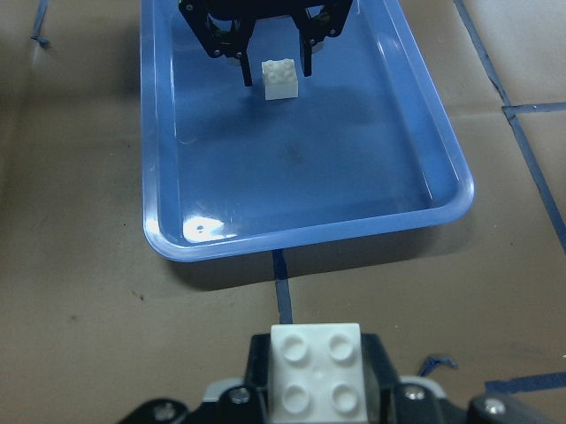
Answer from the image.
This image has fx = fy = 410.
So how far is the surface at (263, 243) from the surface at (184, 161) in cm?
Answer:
12.6
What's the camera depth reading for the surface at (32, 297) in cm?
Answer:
32.3
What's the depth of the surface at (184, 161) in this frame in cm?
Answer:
37.7
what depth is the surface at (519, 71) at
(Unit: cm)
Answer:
42.5
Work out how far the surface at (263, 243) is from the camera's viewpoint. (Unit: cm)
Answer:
30.6
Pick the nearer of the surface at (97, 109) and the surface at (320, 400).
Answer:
surface at (320, 400)
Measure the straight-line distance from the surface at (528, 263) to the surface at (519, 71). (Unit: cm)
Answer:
21.4
